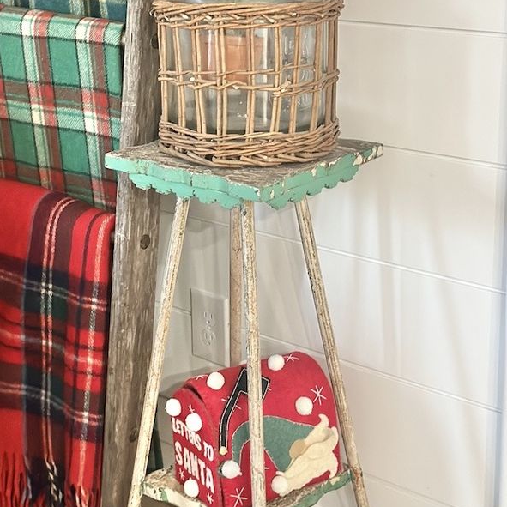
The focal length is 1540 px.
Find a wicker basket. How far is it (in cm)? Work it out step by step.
Location: (248, 81)
Edge pixels: (160, 81), (337, 80)
Size in pixels = √((337 − 160)² + (81 − 80)²) = 177 px
True size ≈ 24.2 cm
Depth = focal length × true size / size in pixels = 1540 × 24.2 / 177 = 210.6 cm
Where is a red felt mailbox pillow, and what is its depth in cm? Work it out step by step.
Location: (229, 431)
Edge pixels: (174, 457), (334, 406)
Size in pixels = √((334 − 174)² + (457 − 406)²) = 168 px
True size ≈ 25.2 cm
Depth = focal length × true size / size in pixels = 1540 × 25.2 / 168 = 231.0 cm
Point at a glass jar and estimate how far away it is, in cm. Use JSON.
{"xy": [245, 51], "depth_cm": 208.1}
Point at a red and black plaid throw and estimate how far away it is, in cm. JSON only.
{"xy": [19, 352], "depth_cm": 253.7}
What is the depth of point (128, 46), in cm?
232.2
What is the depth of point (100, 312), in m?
2.40
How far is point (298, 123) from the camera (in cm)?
214.3
